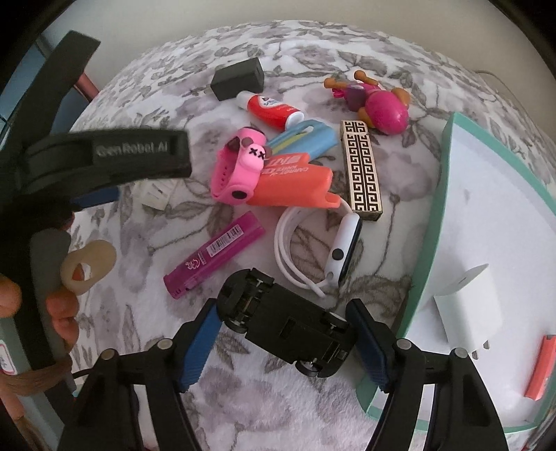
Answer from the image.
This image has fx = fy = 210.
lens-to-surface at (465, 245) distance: 113 mm
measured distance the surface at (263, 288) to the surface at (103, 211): 218 mm
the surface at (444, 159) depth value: 116 mm
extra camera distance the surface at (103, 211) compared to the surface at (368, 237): 50 mm
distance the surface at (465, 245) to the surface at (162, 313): 234 mm
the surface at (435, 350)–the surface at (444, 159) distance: 136 mm
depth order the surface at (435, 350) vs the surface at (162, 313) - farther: The surface at (162, 313)
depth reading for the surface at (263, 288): 108 mm
